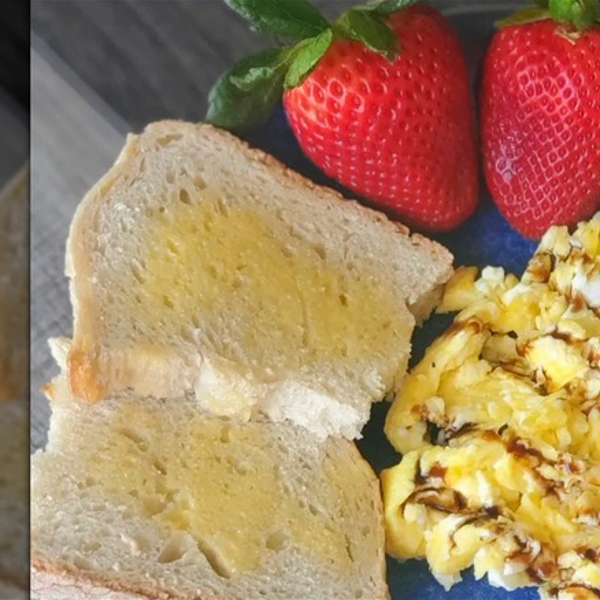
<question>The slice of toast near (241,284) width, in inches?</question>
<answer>3.8 in.</answer>
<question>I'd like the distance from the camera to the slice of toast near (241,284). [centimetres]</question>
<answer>42.6 cm.</answer>
